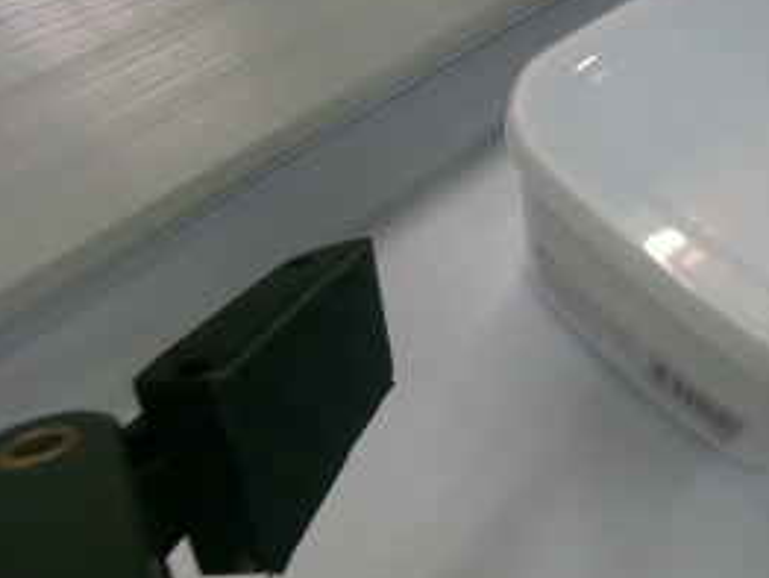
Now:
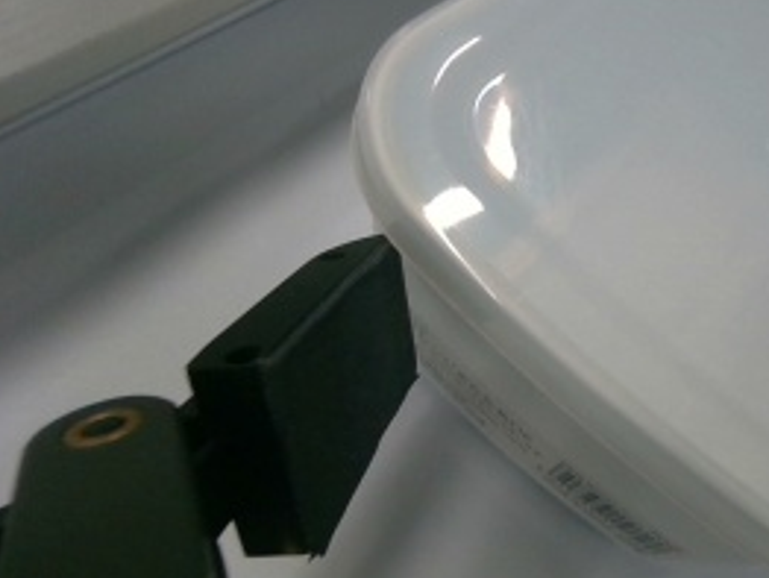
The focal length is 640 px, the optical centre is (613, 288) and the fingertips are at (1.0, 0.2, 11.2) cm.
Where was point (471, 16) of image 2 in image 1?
[594, 34]
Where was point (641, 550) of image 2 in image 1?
[722, 438]
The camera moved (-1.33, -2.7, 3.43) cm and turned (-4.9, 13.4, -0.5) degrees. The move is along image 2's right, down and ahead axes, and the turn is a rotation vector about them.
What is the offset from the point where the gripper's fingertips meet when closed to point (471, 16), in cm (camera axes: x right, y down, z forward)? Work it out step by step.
In image 1: (594, 34)
Lens distortion: small
Without the rotation = (594, 34) rotated by (4.9, -13.4, 0.5) degrees = (439, -43)
Shift in y = -43 - 16 = -59 px
Pixels from centre = -43 - 288 = -331 px
Depth = (focal length * move down - pixels from centre * move ahead) / shift = (640 * (-2.7) - (-331) * 3.43) / (-59) = (-1728 - (-1135.33)) / (-59) = -592.67 / (-59) = 10.0 cm
Right of the camera = (x - centre x) * depth / focal length = (471 - 613) * 10.0 / 640 = -2.2 cm
Down from the camera = (y - centre y) * depth / focal length = (16 - 288) * 10.0 / 640 = -4.2 cm
Offset = (right, down, depth) - fingertips = (-2.2, -4.2, 10.0) - (1.0, 0.2, 11.2) = (-3.2, -4.4, -1.2) cm
Would closing now pinch that exact spot? no
